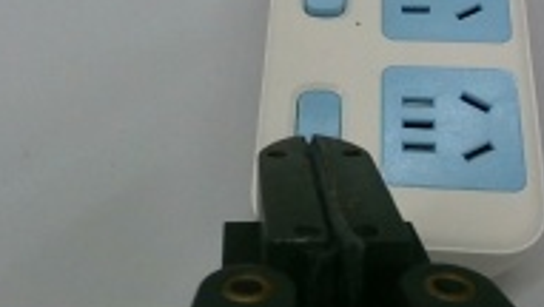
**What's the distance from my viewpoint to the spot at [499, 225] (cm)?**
14.8

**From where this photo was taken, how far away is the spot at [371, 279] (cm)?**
8.0

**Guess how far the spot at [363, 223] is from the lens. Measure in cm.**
8.5

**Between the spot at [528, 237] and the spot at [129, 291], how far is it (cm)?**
10.8

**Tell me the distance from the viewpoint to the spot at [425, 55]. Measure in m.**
0.167

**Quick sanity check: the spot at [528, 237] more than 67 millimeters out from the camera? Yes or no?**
yes

